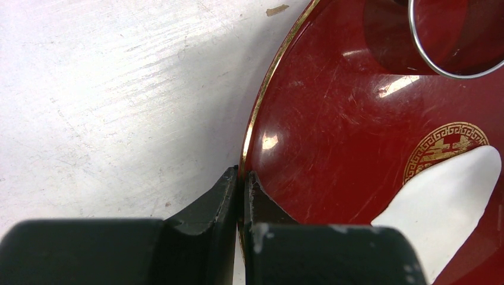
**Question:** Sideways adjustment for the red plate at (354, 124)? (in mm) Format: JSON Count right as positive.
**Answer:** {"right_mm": 70}

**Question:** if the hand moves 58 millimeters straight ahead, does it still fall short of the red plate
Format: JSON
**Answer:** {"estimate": false}

